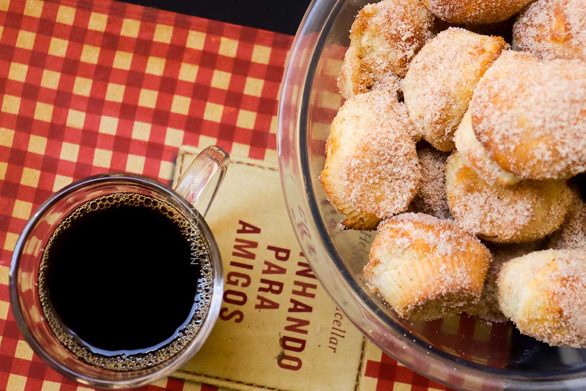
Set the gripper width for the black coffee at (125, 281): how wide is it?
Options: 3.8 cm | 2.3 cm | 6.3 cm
6.3 cm
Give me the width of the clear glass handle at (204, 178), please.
1.4 cm
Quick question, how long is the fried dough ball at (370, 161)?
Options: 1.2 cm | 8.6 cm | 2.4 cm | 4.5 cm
4.5 cm
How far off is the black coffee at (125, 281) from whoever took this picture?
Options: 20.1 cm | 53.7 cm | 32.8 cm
32.8 cm
